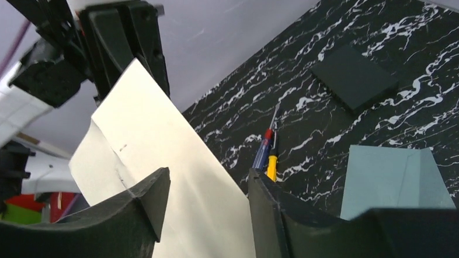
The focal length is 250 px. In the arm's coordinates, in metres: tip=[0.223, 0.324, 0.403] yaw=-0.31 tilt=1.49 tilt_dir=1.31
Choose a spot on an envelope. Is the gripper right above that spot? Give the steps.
Envelope: pixel (394, 180)
Where the gripper would land: (216, 179)
Error right in the image ≈ 0.145 m
Error up in the image ≈ 0.118 m
Image right, in the arm's axes = (cos(yaw), sin(yaw)) = (cos(-0.31), sin(-0.31)) = (0.952, -0.305)
Image up, in the arm's axes = (-sin(yaw), cos(yaw)) = (0.305, 0.952)
Move = error right * image right + error up * image up = 0.145 * (0.952, -0.305) + 0.118 * (0.305, 0.952) = (0.174, 0.068) m
New position = tip + move = (0.223, 0.324) + (0.174, 0.068) = (0.397, 0.392) m
Distance to move = sqrt(0.174^2 + 0.068^2) = 0.187 m
Lined up (within 0.02 m)? 0.187 >= 0.02, so no
